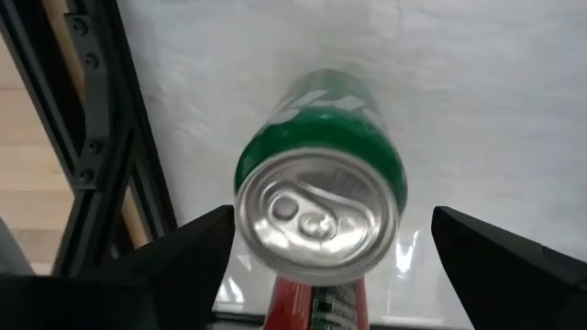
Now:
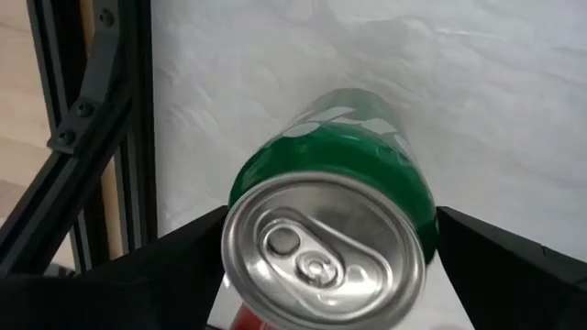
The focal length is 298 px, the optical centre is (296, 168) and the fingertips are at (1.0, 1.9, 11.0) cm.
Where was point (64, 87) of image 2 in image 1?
[68, 133]
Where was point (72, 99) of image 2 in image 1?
[80, 141]
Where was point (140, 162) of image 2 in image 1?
[153, 183]
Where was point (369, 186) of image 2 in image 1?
[345, 153]
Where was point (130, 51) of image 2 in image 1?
[120, 86]
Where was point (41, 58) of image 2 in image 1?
[41, 112]
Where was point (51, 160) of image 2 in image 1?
[78, 199]
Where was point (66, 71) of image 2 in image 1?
[66, 118]
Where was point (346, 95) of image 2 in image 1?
[318, 78]
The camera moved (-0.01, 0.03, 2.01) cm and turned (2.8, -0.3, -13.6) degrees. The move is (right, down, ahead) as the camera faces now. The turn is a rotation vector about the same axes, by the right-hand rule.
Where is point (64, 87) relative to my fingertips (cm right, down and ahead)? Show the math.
In image 1: (68, 133)
Lens distortion: small
Without the rotation = (68, 133) rotated by (-2.8, 0.3, 13.6) degrees = (85, 96)
Parallax in x = 85 − 64 = 21 px
Pixels from centre = 85 − 296 = -211 px
Depth = (focal length × move right − pixels from centre × move ahead) / parallax = (298 × (-0.01) − (-211) × 2.01) / 21 = (-2.98 − (-424.11)) / 21 = 421.13 / 21 = 20.1 cm
Right of the camera ≈ -15.9 cm
Down from the camera ≈ -5.5 cm
From the fingertips = (right, down, depth) − fingertips = (-15.9, -5.5, 20.1) − (1.0, 1.9, 11.0) = (-16.9, -7.4, 9.1) cm
Between the fingers? no
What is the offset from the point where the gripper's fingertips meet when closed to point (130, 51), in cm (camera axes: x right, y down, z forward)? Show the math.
In image 1: (120, 86)
Lens distortion: small
Without the rotation = (120, 86) rotated by (-2.8, 0.3, 13.6) degrees = (147, 64)
Parallax in x = 147 − 130 = 17 px
Pixels from centre = 147 − 296 = -149 px
Depth = (focal length × move right − pixels from centre × move ahead) / parallax = (298 × (-0.01) − (-149) × 2.01) / 17 = (-2.98 − (-299.49)) / 17 = 296.51 / 17 = 17.4 cm
Right of the camera = (x − centre x) × depth / focal length = (130 − 296) × 17.4 / 298 = -9.7 cm
Down from the camera = (y − centre y) × depth / focal length = (51 − 168) × 17.4 / 298 = -6.8 cm
From the fingertips = (right, down, depth) − fingertips = (-9.7, -6.8, 17.4) − (1.0, 1.9, 11.0) = (-10.7, -8.7, 6.4) cm
Between the fingers? no
